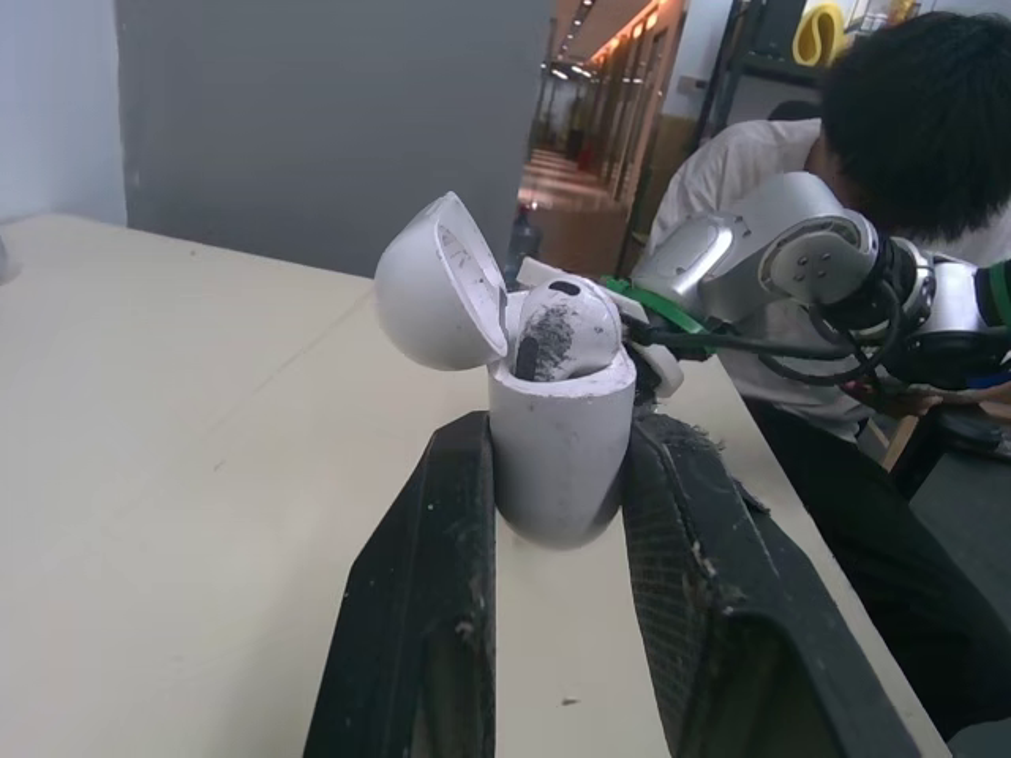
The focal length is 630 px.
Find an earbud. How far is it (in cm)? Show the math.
Position in the image: (571, 322)
Edge pixels: (520, 329), (620, 329)
Apparent span = 620 - 520 = 100 px
Actual span ≈ 1.3 cm
Distance from the camera = focal length × actual span / apparent span = 630 × 1.3 / 100 = 8.2 cm
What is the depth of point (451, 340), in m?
0.083
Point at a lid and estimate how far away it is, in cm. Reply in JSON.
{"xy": [439, 288], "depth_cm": 8.1}
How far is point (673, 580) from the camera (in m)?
0.067
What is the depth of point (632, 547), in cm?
8.1
